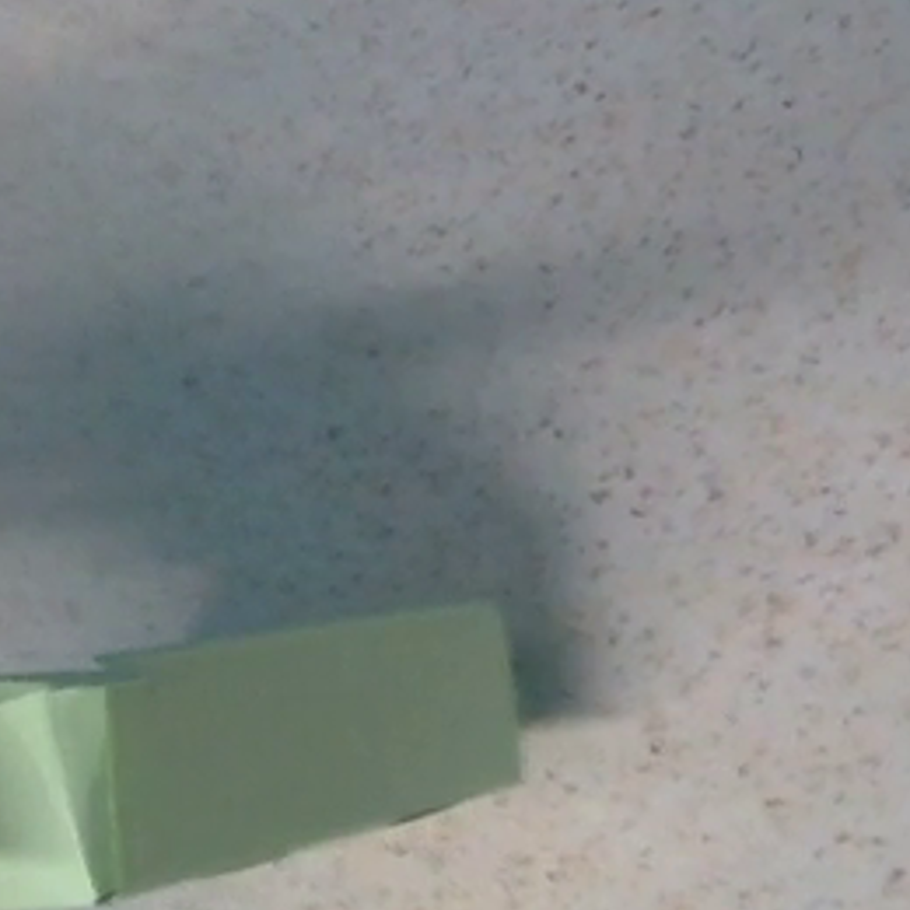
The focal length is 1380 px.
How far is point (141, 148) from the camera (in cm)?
51.0
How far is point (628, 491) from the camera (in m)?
0.335
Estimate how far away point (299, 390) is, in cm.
42.1
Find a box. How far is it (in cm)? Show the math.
Location: (285, 747)
Edges: (140, 657), (168, 883)
Span in pixels = sqrt((168 - 140)**2 + (883 - 657)**2) = 228 px
Physical span ~ 3.9 cm
Distance from the camera = focal length * physical span / span in pixels = 1380 * 3.9 / 228 = 23.6 cm
